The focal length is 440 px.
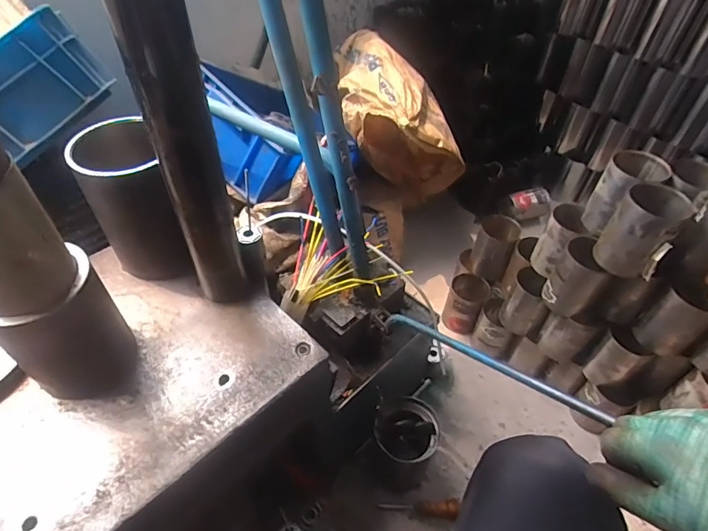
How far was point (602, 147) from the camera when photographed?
1371mm

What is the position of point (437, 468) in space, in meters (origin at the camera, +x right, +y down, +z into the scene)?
(0.169, 0.411, 0.891)

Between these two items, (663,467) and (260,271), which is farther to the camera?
(260,271)

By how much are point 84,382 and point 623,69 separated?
1444 millimetres

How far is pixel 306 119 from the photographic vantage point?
1.916 feet

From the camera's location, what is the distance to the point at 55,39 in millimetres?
593

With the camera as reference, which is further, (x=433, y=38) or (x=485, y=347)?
(x=433, y=38)

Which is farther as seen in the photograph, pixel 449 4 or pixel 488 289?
pixel 449 4

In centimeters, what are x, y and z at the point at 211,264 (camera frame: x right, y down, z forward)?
(-18.5, -0.1, 57.4)

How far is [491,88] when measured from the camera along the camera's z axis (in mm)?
1327

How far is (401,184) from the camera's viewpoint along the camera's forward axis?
47.75 inches

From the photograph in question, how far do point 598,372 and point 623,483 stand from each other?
584 millimetres

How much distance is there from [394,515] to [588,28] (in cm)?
133.9

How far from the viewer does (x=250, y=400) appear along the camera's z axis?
20.53 inches

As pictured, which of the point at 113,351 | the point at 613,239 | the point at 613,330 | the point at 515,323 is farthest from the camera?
the point at 515,323

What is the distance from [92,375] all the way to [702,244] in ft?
2.937

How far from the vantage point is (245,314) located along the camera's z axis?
61.0cm

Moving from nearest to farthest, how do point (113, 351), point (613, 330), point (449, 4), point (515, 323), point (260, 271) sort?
point (113, 351) → point (260, 271) → point (613, 330) → point (515, 323) → point (449, 4)

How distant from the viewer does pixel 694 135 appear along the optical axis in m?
1.173

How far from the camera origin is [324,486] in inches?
33.68

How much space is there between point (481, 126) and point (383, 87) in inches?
19.04

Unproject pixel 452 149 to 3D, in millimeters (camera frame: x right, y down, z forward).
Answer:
(231, -270, 1047)

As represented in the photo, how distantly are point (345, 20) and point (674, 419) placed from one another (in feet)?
4.257
